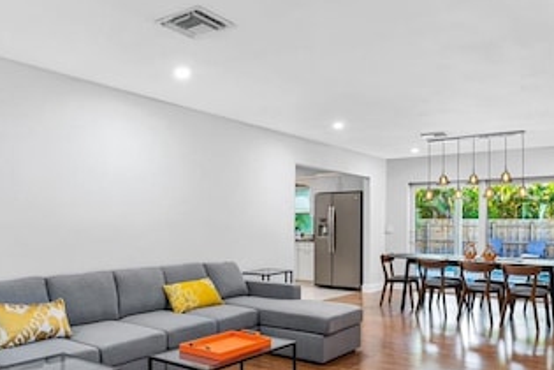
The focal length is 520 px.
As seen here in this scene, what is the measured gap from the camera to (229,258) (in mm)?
6296

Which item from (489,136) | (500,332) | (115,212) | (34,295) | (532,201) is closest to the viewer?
(34,295)

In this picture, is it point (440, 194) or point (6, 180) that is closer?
point (6, 180)

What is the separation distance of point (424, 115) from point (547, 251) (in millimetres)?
4730

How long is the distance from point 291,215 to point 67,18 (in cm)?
471

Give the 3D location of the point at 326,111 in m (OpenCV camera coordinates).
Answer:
(0.51, -0.81, 6.11)

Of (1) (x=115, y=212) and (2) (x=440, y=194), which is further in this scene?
(2) (x=440, y=194)

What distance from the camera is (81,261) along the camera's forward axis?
14.5ft

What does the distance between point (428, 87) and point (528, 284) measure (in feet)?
11.4

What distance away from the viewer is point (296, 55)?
4118 mm

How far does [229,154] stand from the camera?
6381mm

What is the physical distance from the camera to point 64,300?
3883 millimetres

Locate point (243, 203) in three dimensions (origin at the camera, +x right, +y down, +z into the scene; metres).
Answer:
(-0.46, 0.25, 6.58)

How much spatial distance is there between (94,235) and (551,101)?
4.83m

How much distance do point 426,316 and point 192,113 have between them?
169 inches

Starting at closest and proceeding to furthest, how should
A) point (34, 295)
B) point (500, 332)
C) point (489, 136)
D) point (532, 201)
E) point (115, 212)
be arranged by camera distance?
point (34, 295) → point (115, 212) → point (500, 332) → point (489, 136) → point (532, 201)

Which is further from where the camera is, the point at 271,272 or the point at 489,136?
the point at 489,136

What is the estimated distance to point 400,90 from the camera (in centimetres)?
528

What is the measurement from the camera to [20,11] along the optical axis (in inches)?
121

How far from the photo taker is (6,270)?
12.4 feet

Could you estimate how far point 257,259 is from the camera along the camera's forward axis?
22.3 ft

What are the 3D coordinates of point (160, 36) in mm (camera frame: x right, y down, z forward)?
(-821, -1024, 3582)

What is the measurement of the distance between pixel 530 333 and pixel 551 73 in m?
3.24
